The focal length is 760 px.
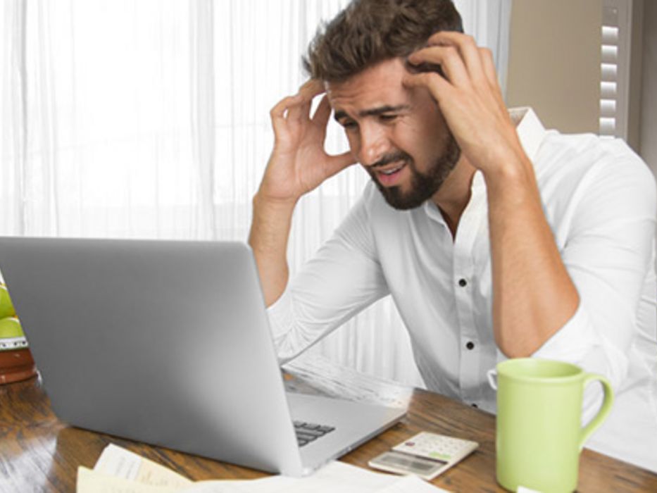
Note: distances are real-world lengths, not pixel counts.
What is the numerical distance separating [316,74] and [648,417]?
80 cm

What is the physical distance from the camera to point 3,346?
1.11 metres

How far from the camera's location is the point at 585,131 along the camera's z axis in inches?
150

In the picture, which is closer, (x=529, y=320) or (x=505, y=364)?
(x=505, y=364)

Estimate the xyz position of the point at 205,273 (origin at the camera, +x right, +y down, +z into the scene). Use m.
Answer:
(-0.12, 0.03, 0.75)

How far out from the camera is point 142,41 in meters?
2.84

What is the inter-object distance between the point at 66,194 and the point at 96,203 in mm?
114

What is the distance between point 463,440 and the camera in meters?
0.88

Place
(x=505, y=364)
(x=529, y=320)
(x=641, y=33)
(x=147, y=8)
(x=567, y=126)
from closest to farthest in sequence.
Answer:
(x=505, y=364), (x=529, y=320), (x=147, y=8), (x=567, y=126), (x=641, y=33)

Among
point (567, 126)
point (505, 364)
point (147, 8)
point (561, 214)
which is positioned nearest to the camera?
point (505, 364)

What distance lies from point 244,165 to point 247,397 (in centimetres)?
236

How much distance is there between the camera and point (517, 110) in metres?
1.45

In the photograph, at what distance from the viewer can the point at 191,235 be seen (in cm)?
301

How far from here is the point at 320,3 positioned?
3176mm

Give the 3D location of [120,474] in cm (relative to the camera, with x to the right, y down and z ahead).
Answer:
(-21, 23, 77)

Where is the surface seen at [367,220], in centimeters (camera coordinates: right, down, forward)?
(8, -5, 153)

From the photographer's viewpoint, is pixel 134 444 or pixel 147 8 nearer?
pixel 134 444

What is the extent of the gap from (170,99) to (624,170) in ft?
6.83

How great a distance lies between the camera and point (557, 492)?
0.72 m

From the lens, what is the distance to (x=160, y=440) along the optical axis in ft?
2.86

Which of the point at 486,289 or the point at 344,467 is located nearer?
the point at 344,467

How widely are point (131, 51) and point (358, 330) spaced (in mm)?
1490

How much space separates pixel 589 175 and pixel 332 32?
19.5 inches
